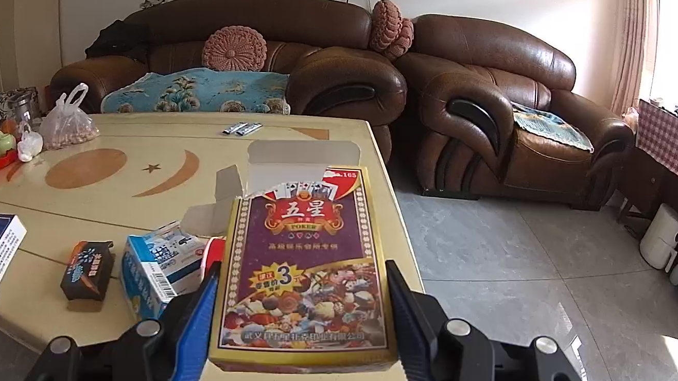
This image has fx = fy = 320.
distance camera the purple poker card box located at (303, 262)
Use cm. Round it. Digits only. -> 11
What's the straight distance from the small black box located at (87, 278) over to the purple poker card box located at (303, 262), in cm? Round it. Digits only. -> 31
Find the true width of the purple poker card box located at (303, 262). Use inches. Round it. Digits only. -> 2
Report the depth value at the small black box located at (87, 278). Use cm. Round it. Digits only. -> 28
